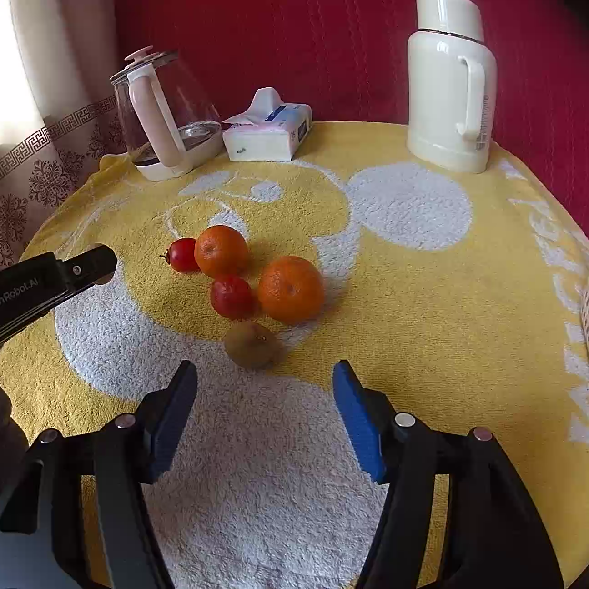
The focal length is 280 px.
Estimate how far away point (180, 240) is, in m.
0.22
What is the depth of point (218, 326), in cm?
18.6
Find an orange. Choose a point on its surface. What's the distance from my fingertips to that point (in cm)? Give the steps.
Where the fingertips would meet: at (264, 373), depth ≈ 12.9 cm
Orange: at (292, 286), depth ≈ 15.6 cm
Forward = object depth − fingertip depth = 15.6 − 12.9 = 2.7 cm
Right of the fingertips ≈ 1.6 cm
Down from the fingertips ≈ -4.2 cm
Straight-line distance = √(forward² + right² + down²) = √(2.7² + 1.6² + (-4.2)²) = 5.2 cm
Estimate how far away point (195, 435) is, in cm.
13.9
